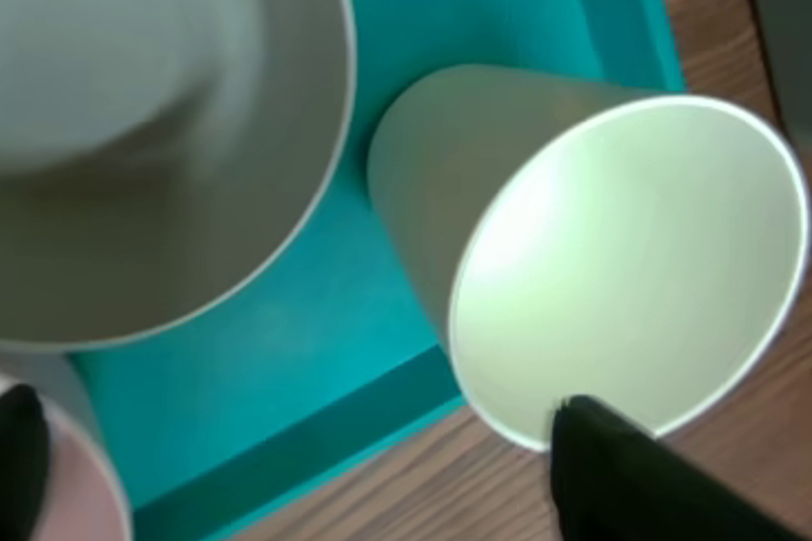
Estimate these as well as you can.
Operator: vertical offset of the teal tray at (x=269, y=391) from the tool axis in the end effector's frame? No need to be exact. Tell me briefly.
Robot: Move the gripper 0.09m down.
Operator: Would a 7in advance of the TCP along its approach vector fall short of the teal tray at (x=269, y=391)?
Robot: no
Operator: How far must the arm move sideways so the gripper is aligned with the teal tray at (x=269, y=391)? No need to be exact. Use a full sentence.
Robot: The side-to-side move that centers the gripper on the teal tray at (x=269, y=391) is 0.01m to the left.
